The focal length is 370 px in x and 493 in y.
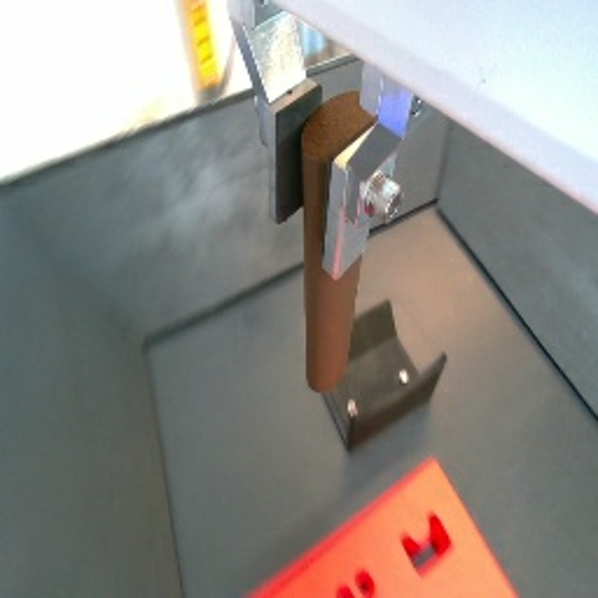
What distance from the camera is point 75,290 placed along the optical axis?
18.73 inches

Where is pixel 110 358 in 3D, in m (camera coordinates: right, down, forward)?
(-0.228, 0.054, 0.458)

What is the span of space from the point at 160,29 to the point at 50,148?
19.6 centimetres

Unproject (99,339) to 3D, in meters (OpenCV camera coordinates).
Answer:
(-0.244, 0.036, 0.460)

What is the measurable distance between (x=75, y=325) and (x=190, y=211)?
0.608 ft

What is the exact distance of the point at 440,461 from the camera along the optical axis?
423 millimetres

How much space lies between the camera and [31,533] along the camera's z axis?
0.996 feet

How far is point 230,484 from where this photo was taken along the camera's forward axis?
0.42 m

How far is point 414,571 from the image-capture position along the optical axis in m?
0.33

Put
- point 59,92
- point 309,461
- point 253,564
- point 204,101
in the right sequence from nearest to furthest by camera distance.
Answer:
1. point 253,564
2. point 309,461
3. point 59,92
4. point 204,101

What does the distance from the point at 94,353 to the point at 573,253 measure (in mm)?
614

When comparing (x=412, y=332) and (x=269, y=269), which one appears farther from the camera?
(x=269, y=269)

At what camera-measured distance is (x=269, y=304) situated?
54.3 centimetres

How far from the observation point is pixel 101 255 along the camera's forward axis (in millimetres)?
495

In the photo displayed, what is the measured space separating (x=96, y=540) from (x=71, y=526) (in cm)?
2.5

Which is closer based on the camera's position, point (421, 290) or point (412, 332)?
point (412, 332)

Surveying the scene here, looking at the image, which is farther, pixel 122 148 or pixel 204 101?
pixel 204 101

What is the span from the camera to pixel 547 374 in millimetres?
467

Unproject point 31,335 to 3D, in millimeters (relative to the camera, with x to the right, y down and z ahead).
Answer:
(-285, 28, 396)

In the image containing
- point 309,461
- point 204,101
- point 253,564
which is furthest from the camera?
point 204,101

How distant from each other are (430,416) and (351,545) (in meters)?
0.17

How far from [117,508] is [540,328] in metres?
0.54

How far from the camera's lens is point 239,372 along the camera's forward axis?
1.615 ft
